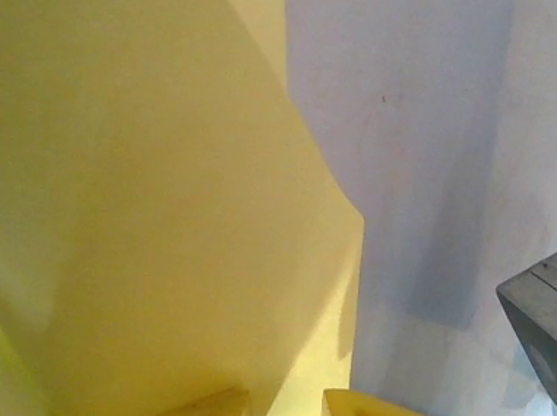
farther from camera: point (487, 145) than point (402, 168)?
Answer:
Yes.
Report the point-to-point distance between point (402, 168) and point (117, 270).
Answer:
Taking depth into account, point (402, 168) and point (117, 270) are 0.095 metres apart.
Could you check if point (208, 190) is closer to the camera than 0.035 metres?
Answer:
No.
